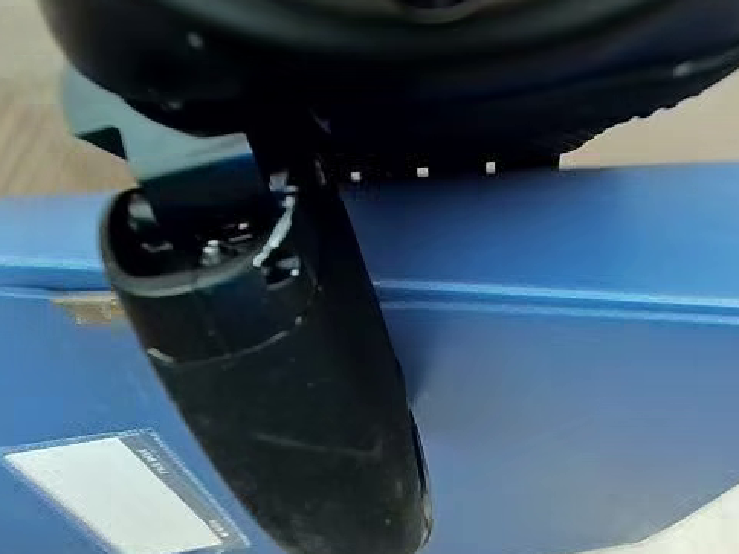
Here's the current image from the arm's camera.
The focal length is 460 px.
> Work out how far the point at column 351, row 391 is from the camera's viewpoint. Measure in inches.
2.6 in
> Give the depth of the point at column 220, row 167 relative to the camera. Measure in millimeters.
55 mm
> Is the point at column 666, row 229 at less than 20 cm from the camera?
Yes
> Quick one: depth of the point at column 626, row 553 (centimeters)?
21.9 cm
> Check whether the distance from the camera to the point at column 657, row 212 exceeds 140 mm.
No
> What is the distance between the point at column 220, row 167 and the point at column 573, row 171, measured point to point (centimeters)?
7.0 cm
